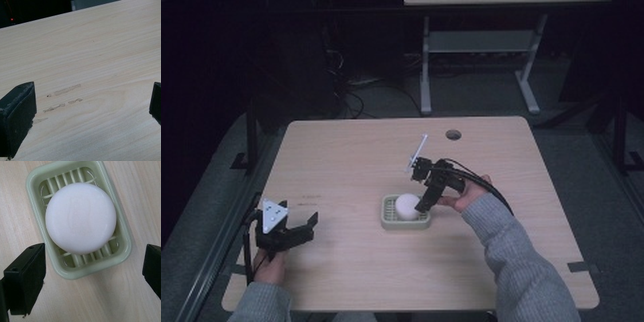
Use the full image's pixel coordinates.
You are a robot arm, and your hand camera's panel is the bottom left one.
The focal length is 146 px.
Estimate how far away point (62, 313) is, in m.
0.179
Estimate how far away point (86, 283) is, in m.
0.179
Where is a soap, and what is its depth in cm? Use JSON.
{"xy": [81, 217], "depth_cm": 12.7}
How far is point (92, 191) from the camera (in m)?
0.128
